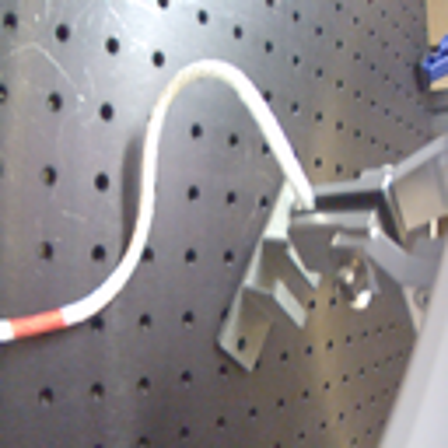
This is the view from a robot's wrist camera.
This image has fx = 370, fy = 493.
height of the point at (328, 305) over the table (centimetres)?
About 0.0 cm.
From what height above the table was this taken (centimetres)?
About 16.1 cm.
